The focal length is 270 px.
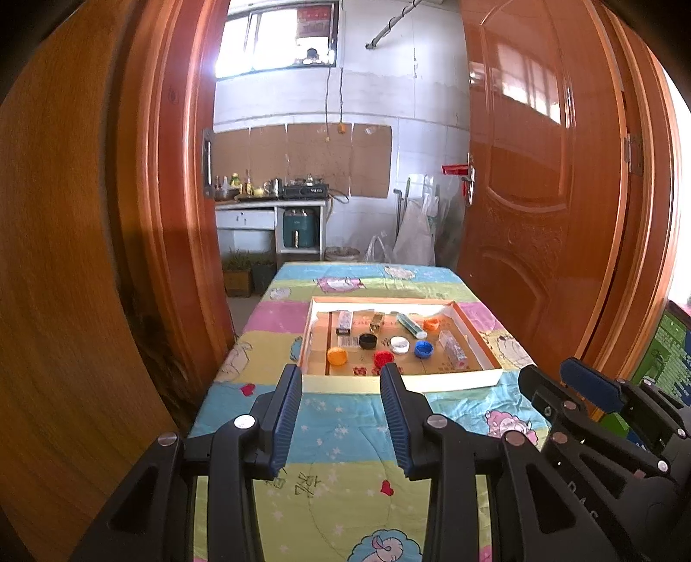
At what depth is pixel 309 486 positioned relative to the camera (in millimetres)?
219

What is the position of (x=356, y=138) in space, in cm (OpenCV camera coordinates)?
(11.7, -138.5, 193.2)

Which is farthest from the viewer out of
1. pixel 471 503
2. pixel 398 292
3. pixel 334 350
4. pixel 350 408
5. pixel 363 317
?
pixel 398 292

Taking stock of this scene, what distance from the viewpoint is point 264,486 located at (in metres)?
0.212

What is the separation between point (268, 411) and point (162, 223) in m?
0.262

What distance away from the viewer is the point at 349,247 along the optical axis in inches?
90.47

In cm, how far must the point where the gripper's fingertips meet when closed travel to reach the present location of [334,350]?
27.3

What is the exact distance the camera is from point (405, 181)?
2.093m

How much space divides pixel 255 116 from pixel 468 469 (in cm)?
256.2

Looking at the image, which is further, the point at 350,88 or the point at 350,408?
the point at 350,88

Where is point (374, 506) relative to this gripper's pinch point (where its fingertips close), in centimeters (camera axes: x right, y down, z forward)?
(3.1, 16.4, 7.1)

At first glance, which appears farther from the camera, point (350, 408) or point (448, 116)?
point (448, 116)

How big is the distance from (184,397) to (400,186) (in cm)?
226.3

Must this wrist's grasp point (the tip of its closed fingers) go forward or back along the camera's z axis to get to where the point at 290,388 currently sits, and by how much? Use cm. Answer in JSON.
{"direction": "back", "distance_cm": 3.1}

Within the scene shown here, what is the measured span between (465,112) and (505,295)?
6.595 feet

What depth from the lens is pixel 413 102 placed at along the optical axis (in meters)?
1.767

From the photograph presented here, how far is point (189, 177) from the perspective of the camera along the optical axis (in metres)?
0.258

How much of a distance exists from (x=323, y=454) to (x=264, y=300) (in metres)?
0.399

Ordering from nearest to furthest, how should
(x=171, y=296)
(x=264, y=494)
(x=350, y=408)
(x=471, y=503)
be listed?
1. (x=471, y=503)
2. (x=264, y=494)
3. (x=171, y=296)
4. (x=350, y=408)

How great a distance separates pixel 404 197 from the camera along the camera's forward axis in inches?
83.78

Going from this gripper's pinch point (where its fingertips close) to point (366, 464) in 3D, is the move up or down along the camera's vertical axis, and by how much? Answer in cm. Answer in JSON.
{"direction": "down", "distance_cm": 14.1}

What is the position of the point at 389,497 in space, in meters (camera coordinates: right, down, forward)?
(0.046, 0.195, 0.211)

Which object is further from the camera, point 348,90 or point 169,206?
point 348,90

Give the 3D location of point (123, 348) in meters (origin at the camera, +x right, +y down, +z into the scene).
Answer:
(-0.208, 0.043, 0.185)

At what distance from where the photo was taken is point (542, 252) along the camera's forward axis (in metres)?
0.631

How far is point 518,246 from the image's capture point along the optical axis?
2.473 ft

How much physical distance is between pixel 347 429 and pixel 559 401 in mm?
248
